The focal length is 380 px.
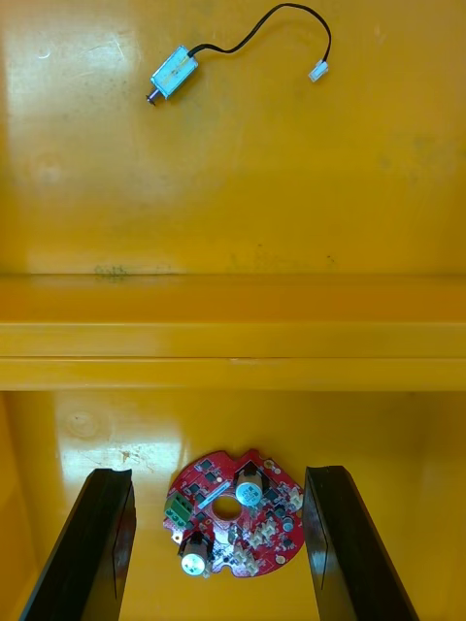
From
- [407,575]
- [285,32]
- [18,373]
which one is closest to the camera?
[18,373]

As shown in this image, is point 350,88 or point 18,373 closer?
point 18,373

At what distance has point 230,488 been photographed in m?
0.242

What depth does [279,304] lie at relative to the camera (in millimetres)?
169

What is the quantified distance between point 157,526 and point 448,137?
0.963ft

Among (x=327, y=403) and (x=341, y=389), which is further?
(x=327, y=403)

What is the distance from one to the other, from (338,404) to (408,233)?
0.107 meters

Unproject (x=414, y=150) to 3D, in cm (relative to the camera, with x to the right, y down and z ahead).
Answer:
(9.6, -7.6, 19.0)

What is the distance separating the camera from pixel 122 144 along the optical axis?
0.190 meters

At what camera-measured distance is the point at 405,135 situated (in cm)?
18.8

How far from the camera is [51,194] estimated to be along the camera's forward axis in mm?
198

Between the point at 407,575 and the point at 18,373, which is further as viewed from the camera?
the point at 407,575

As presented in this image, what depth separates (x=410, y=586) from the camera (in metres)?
0.275

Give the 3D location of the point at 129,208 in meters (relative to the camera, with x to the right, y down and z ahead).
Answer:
(-0.049, -0.049, 0.199)

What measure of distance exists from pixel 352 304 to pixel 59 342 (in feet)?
0.407

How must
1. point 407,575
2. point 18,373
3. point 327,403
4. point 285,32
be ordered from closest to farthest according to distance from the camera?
point 18,373 → point 285,32 → point 327,403 → point 407,575

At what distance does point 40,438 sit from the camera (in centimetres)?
24.1

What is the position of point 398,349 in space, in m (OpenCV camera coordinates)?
(0.069, 0.019, 0.151)

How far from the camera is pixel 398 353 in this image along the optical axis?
0.151 m

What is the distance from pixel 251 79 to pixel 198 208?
6.6cm

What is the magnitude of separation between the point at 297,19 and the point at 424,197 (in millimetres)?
106

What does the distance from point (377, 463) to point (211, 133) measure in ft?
0.730

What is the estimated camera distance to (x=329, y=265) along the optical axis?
0.681 ft
